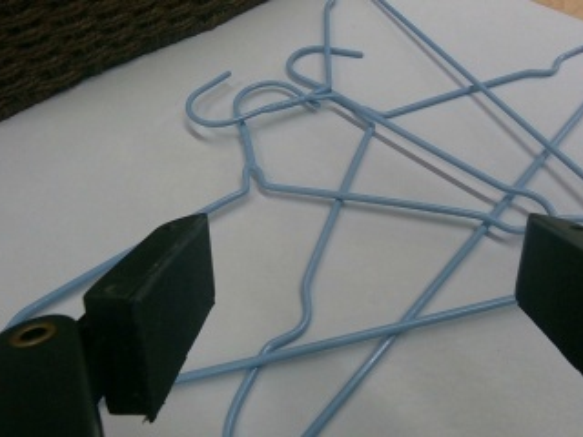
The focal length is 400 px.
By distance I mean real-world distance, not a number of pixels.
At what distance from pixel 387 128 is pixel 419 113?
1.14 inches

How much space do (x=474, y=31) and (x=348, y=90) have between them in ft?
0.443

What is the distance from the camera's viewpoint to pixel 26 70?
28.8 centimetres

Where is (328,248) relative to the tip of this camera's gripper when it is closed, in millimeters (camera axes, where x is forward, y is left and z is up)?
(106, -2, -10)

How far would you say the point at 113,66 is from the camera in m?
0.326

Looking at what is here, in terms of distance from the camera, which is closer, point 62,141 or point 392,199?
point 392,199

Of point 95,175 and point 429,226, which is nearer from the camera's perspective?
point 429,226

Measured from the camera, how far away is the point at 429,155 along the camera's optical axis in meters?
0.250

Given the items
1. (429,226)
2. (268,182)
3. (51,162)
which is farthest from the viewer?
(51,162)

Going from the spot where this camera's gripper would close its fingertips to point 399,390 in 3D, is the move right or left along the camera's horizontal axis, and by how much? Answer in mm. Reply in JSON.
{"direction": "right", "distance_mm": 29}

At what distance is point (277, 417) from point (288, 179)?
0.134 meters

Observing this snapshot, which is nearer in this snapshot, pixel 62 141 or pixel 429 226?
pixel 429 226

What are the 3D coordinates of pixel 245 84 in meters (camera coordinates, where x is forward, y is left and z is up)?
(0.305, 0.035, 0.102)

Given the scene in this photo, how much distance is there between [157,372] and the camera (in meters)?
0.072

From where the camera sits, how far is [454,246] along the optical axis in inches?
8.30

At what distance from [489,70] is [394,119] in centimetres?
9.7

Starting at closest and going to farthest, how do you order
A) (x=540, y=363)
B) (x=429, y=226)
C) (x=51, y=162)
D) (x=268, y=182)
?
(x=540, y=363) → (x=429, y=226) → (x=268, y=182) → (x=51, y=162)

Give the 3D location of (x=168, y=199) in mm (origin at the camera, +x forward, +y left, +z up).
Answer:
(247, 73, 12)

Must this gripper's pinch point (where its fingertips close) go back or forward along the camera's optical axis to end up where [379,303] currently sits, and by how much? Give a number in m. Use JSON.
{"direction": "forward", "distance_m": 0.086}

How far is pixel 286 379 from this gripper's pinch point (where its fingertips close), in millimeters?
98

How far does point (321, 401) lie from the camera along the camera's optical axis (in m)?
0.174

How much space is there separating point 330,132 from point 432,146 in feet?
0.226

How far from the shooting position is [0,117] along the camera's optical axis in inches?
11.62

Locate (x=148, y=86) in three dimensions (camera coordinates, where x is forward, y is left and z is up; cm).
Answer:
(31.1, 10.8, 10.0)

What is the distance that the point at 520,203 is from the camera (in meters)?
0.223

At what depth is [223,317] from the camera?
20.0 centimetres

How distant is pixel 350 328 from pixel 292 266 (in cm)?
4.5
